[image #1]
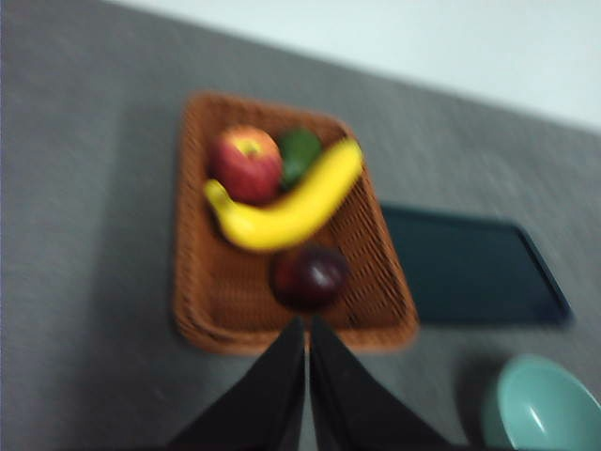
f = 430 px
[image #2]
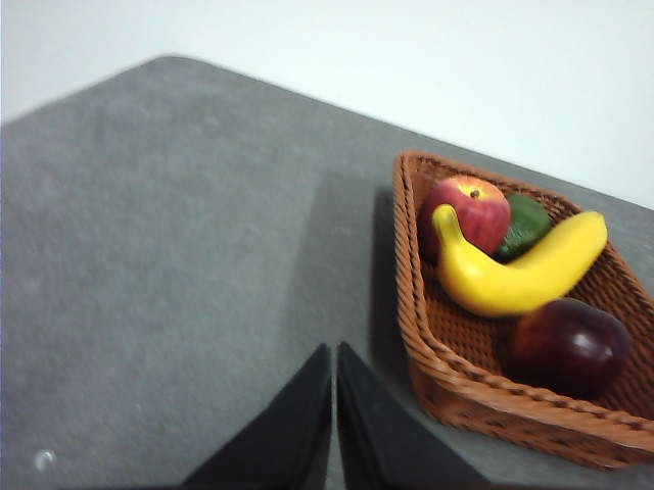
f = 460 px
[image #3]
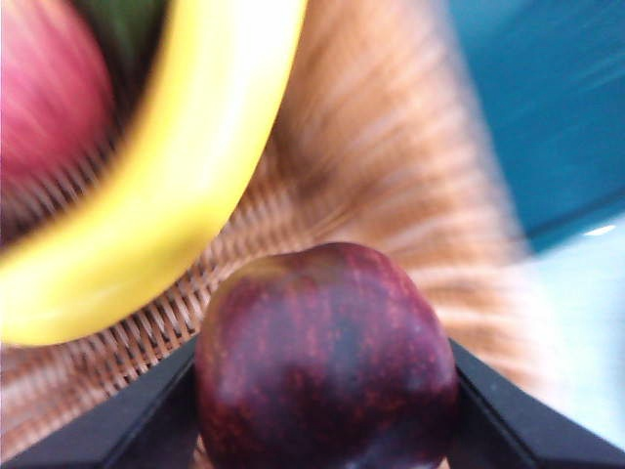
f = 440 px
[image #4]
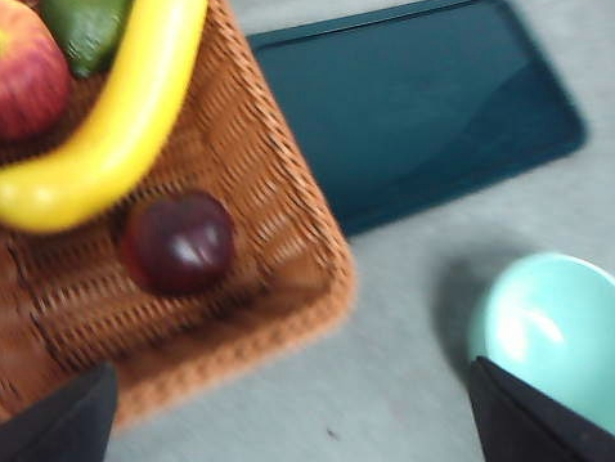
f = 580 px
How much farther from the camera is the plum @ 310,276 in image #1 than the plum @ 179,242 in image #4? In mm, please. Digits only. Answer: 53
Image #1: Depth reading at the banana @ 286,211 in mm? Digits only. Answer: 395
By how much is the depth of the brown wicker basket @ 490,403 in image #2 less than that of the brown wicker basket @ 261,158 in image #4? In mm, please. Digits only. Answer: 135
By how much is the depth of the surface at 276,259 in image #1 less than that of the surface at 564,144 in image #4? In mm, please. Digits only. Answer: 69
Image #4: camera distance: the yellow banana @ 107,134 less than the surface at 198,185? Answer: Yes
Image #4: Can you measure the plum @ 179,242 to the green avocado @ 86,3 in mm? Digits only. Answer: 154
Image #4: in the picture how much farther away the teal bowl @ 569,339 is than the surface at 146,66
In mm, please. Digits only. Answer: 94
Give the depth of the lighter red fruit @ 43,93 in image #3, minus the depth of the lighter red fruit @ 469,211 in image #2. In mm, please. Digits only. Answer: -206
